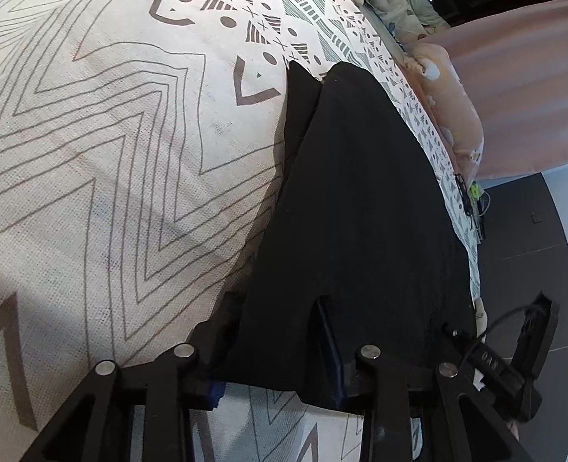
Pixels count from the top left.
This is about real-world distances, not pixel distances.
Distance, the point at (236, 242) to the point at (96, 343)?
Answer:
It's about 0.074 metres.
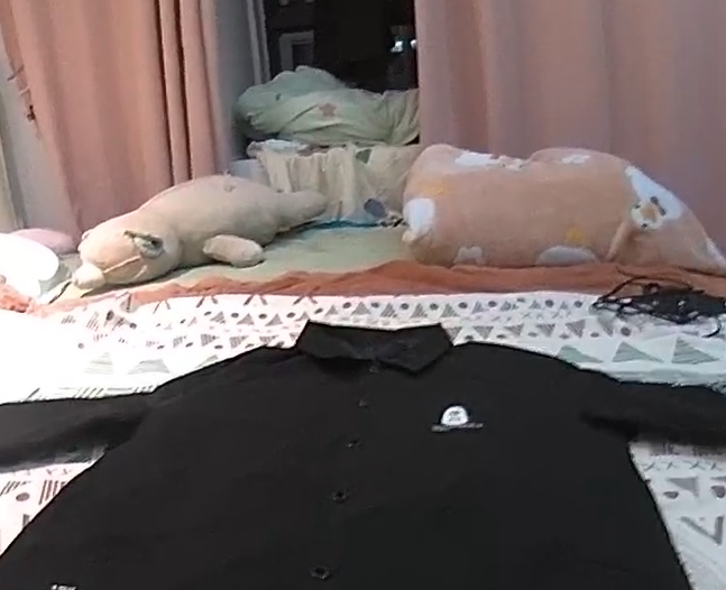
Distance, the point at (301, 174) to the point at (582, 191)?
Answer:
It's about 0.899 metres.
